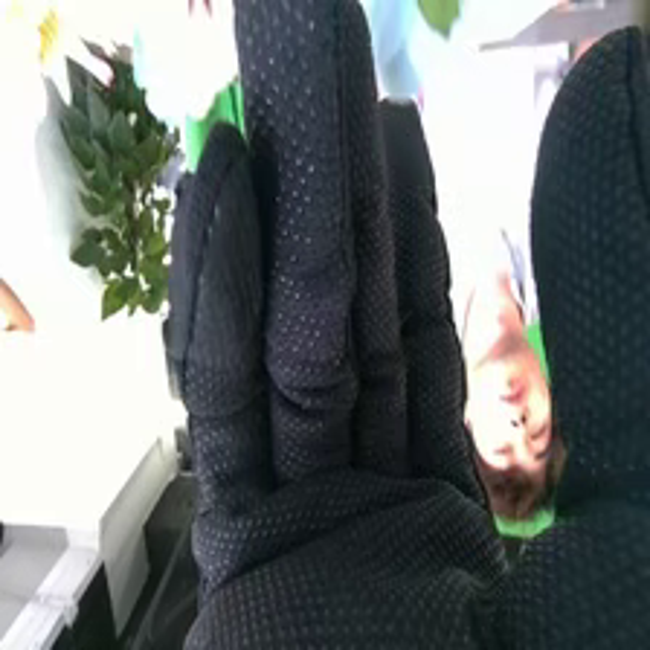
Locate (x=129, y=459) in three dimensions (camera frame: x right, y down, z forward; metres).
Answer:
(-1.232, 0.479, 2.008)

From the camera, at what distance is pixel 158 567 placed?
2.17 meters

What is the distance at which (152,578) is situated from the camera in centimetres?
216.5

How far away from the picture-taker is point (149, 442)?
2044 mm

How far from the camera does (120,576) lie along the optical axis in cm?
196.6

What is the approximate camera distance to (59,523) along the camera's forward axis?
70.10 inches

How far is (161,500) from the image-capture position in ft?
7.32

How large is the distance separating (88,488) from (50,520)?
178 mm

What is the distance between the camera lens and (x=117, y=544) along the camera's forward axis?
6.360 feet

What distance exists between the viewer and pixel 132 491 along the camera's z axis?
2015 mm

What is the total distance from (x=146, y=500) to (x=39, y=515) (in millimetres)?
530

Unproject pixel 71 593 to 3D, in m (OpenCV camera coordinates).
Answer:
(-1.360, 0.807, 1.715)

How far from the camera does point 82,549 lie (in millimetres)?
1842

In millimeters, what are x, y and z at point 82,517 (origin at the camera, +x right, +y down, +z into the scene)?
(-1359, 609, 1792)
